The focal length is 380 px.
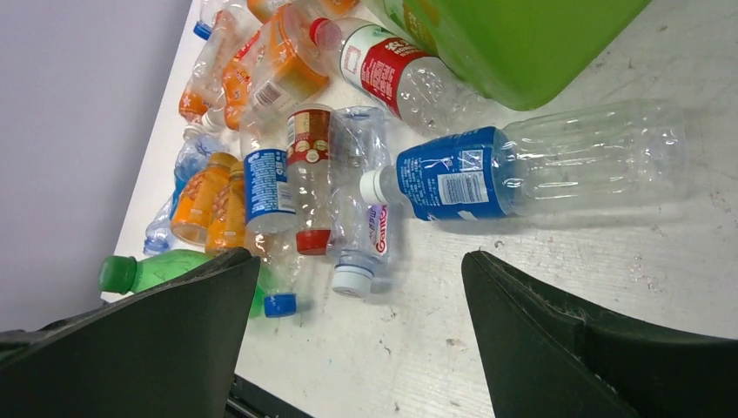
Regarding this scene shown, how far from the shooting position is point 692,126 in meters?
0.231

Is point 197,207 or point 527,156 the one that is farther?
point 197,207

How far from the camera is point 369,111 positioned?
352 mm

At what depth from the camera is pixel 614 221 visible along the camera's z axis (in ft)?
0.796

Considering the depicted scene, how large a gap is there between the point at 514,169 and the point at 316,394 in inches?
10.36

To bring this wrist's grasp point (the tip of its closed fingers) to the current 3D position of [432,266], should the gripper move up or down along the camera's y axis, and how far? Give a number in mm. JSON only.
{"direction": "down", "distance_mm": 29}

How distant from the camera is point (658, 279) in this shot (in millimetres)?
222

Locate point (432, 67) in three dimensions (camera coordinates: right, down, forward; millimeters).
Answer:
(51, -107, 287)

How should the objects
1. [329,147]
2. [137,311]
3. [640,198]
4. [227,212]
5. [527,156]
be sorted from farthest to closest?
[227,212] > [329,147] > [527,156] > [640,198] > [137,311]

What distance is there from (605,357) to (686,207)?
0.222 meters

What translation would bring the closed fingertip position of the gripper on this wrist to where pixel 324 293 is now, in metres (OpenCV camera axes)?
(-0.038, 0.065, 0.222)

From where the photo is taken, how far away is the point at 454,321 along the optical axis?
0.287 m

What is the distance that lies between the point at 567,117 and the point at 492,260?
8.04 inches

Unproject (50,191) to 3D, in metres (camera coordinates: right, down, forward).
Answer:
(-0.547, -0.030, 0.647)

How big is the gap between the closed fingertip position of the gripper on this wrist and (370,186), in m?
0.165

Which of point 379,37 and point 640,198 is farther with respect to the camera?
point 379,37

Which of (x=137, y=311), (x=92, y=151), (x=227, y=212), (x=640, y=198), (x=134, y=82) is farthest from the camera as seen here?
(x=134, y=82)

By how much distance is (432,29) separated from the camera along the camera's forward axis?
9.74 inches

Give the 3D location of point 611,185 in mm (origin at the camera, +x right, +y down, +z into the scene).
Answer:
(163, -16, 249)

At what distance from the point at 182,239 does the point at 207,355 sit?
15.68 inches

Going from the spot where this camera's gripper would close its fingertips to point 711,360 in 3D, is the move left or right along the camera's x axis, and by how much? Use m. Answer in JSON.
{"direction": "right", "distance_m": 0.045}

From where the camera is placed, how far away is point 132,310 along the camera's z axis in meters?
0.081

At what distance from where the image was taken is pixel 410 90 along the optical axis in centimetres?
29.6

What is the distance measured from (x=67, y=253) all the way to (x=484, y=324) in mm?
793

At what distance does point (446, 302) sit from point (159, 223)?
0.460 metres

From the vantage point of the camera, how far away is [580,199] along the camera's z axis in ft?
0.846

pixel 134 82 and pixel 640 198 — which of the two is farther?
pixel 134 82
